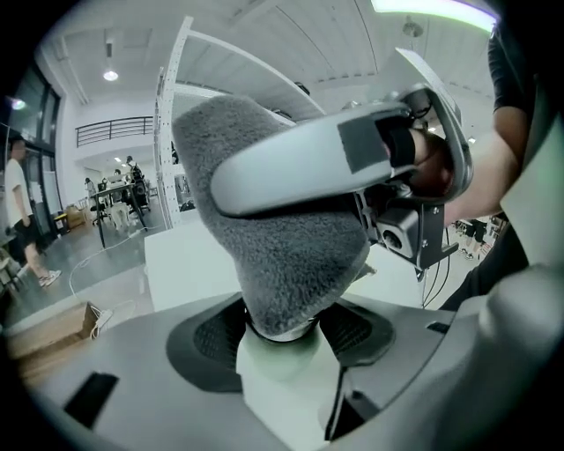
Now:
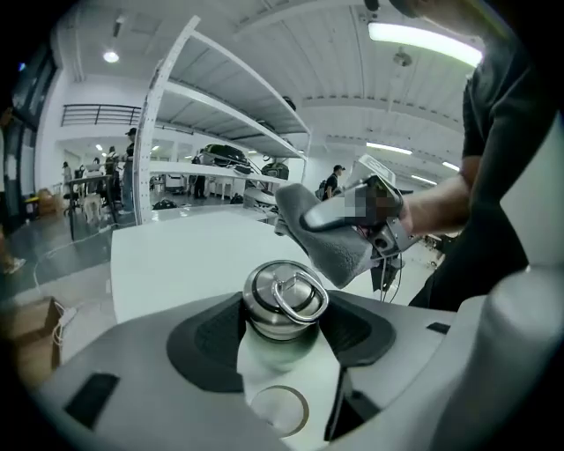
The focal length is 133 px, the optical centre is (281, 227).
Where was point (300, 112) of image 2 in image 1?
[314, 96]
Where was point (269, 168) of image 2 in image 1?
hidden
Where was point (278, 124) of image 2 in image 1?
[294, 111]
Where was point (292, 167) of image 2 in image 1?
hidden
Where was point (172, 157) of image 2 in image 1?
hidden
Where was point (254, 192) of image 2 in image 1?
hidden
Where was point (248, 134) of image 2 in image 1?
hidden
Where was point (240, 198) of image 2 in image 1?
hidden
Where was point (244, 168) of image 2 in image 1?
hidden
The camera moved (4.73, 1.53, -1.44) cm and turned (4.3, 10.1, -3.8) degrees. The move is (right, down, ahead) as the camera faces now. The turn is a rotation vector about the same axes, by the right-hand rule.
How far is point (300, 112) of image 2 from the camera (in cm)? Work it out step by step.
Same point in image 1: (314, 96)
Lens distortion: too large to triangulate
Depth by eye ≈ 237.5 cm
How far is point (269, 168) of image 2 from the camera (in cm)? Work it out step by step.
Same point in image 1: hidden, so can't triangulate
Depth by eye ≈ 179.3 cm
